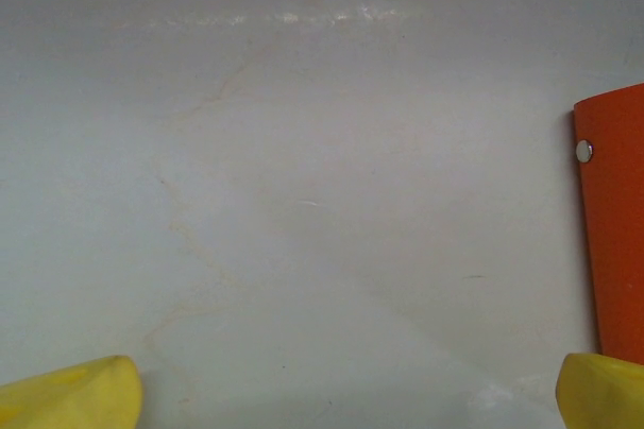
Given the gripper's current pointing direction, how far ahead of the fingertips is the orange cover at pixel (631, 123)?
Approximately 36 mm.

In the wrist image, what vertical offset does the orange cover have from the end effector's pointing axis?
Up: 49 mm.

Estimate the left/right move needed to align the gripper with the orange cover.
Right: 72 mm.

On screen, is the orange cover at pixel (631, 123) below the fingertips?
No.

